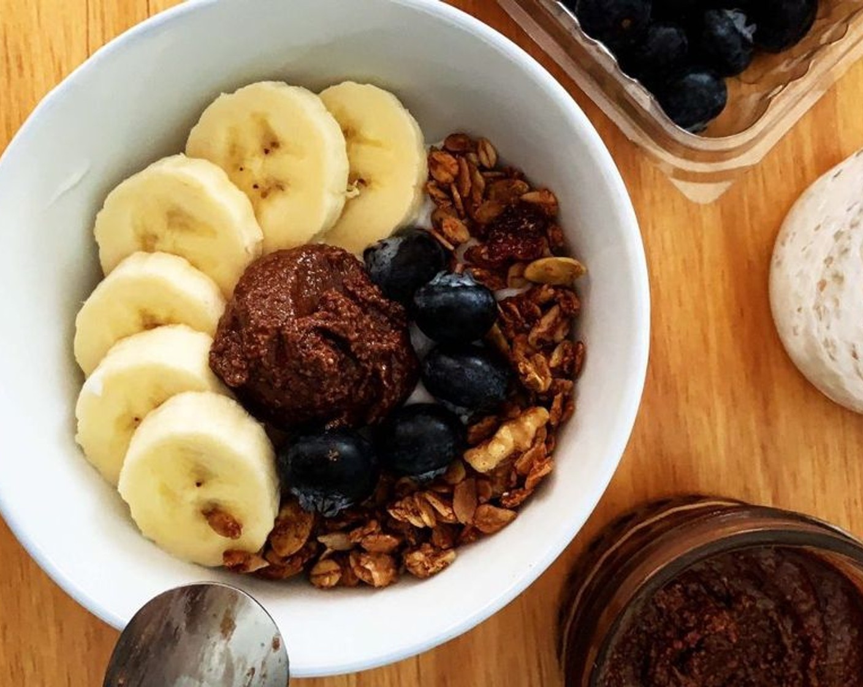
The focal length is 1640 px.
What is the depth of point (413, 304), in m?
0.32
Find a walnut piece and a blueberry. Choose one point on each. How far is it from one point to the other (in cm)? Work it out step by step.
Walnut piece: pixel (507, 440), depth ≈ 31.6 cm
Blueberry: pixel (329, 470), depth ≈ 30.6 cm
Gap across the image ≈ 3.4 cm
Depth gap = 31.6 − 30.6 = 1.0 cm
Distance = √(gap across the image² + depth gap²) = √(3.4² + 1.0²) = 3.5 cm
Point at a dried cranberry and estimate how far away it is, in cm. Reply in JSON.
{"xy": [513, 237], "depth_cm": 32.7}
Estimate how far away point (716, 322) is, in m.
0.34
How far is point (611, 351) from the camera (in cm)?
30.9
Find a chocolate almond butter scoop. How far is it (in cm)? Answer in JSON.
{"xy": [313, 341], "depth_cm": 31.5}
